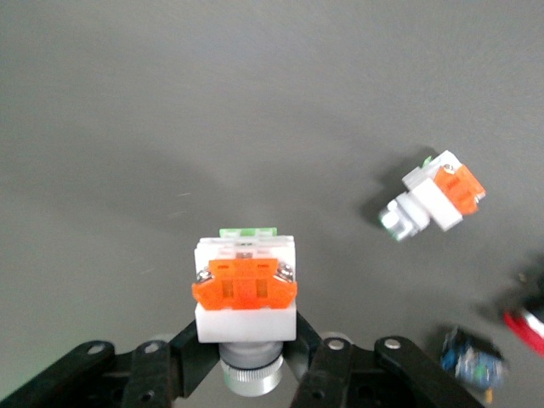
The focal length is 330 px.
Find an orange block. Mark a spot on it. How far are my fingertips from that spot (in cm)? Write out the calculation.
Where the fingertips would meet: pixel (253, 332), depth ≈ 16.4 cm
Orange block: pixel (246, 284), depth ≈ 11.0 cm
Forward = object depth - fingertip depth = 11.0 - 16.4 = -5.4 cm
Right of the fingertips ≈ 0.1 cm
Down from the fingertips ≈ -3.7 cm
Straight-line distance = √(forward² + right² + down²) = √((-5.4)² + 0.1² + (-3.7)²) = 6.5 cm
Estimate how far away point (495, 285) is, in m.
0.257
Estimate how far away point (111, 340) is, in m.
0.336
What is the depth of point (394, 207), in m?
0.222
